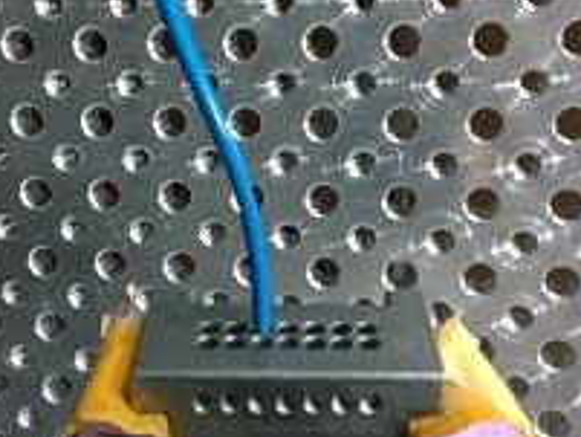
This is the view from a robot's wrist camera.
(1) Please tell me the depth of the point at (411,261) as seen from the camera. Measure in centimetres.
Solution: About 22.6 centimeters.
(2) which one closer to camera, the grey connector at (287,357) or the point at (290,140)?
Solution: The grey connector at (287,357).
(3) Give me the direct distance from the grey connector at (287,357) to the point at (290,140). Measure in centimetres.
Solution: About 10.7 centimeters.
